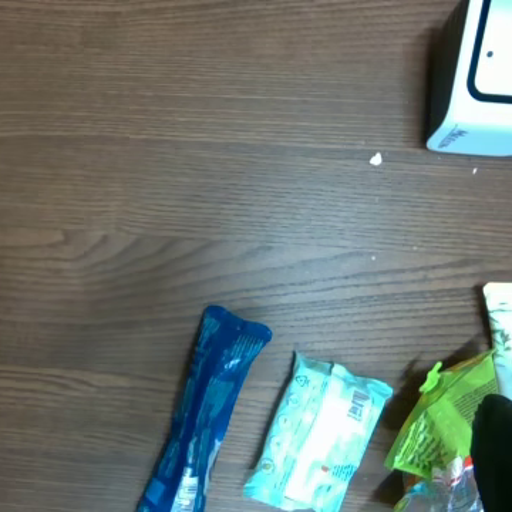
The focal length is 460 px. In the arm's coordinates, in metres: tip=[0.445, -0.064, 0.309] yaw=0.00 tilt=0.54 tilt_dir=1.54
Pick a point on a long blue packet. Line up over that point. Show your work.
Long blue packet: pixel (235, 339)
Going straight down, the gripper lands at: (216, 328)
Gap right in the image ≈ 0.015 m
Gap up in the image ≈ -0.007 m
Image right, in the arm's axes = (cos(yaw), sin(yaw)) = (cos(0.00), sin(0.00)) = (1.000, 0.000)
Image up, in the arm's axes = (-sin(yaw), cos(yaw)) = (0.000, 1.000)
Move = gap right × image right + gap up × image up = 0.015 × (1.000, 0.000) + (-0.007) × (0.000, 1.000) = (0.015, -0.007) m
Goal = tip + move = (0.445, -0.064) + (0.015, -0.007) = (0.460, -0.071) m
Distance to move = √(0.015² + (-0.007)²) = 0.017 m
Lined up before the move (within 0.02 m)? 0.017 < 0.02, so yes
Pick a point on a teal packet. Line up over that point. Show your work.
Teal packet: pixel (332, 403)
Going straight down, the gripper lands at: (216, 328)
Gap right in the image ≈ 0.094 m
Gap up in the image ≈ -0.059 m
Image right, in the arm's axes = (cos(yaw), sin(yaw)) = (cos(0.00), sin(0.00)) = (1.000, 0.000)
Image up, in the arm's axes = (-sin(yaw), cos(yaw)) = (0.000, 1.000)
Move = gap right × image right + gap up × image up = 0.094 × (1.000, 0.000) + (-0.059) × (0.000, 1.000) = (0.094, -0.059) m
Goal = tip + move = (0.445, -0.064) + (0.094, -0.059) = (0.539, -0.123) m
Distance to move = √(0.094² + (-0.059)²) = 0.111 m
Lined up before the move (within 0.02 m)? 0.111 ≥ 0.02, so no
